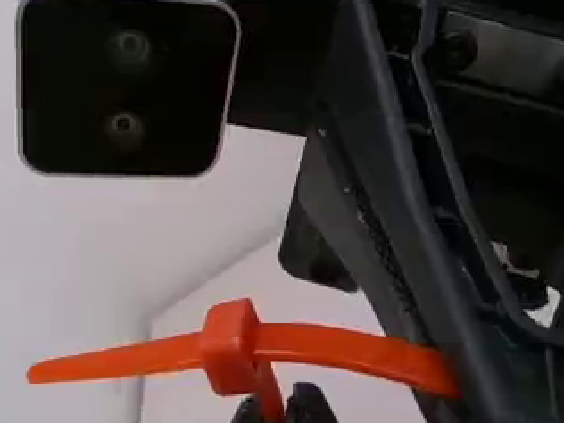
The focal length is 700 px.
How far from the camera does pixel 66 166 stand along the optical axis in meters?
0.145

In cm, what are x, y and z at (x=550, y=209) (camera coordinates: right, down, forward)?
(4.8, 0.0, 12.5)

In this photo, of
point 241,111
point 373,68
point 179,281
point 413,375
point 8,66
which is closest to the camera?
point 413,375

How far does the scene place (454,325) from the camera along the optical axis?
0.265 feet

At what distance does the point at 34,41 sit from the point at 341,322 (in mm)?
622

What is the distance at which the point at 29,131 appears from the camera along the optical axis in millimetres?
139

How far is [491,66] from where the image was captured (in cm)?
12.0

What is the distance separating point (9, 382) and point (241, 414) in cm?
66.0

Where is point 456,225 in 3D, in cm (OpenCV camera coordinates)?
(2.3, 0.2, 9.1)

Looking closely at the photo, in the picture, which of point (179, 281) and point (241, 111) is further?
point (179, 281)

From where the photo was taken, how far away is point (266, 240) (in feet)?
3.219

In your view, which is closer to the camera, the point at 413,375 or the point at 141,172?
the point at 413,375

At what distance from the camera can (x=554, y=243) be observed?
0.127 meters

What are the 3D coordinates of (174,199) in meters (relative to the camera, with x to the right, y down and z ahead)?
(-0.145, -0.018, 0.940)

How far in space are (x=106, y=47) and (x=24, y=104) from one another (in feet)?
0.066

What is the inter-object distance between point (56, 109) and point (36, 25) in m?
0.017

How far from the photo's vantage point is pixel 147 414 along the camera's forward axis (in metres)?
0.811

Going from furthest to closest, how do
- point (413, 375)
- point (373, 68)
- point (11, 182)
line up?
point (11, 182), point (373, 68), point (413, 375)

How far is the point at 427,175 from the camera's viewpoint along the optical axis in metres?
0.098

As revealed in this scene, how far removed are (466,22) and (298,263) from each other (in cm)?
6.8

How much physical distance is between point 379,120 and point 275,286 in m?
0.772

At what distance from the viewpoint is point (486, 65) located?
0.393ft
